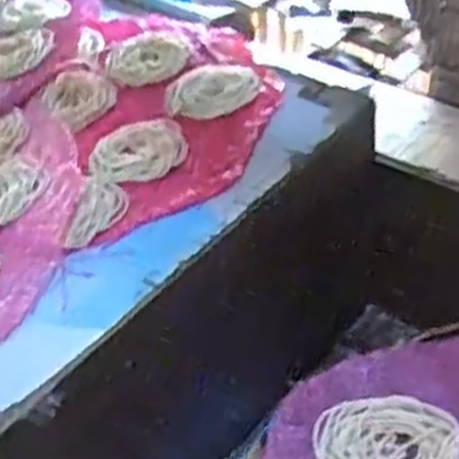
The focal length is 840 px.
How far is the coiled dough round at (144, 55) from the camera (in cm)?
73.7
